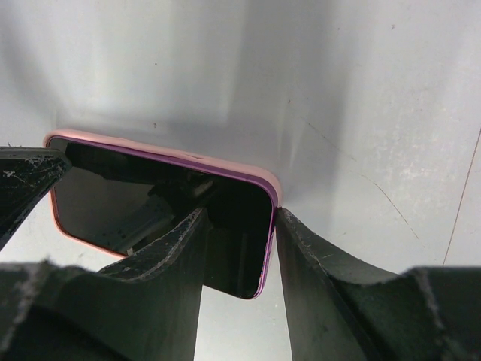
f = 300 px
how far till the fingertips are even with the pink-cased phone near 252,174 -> 1.5 cm.
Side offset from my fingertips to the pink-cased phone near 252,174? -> Right by 0.8 cm.
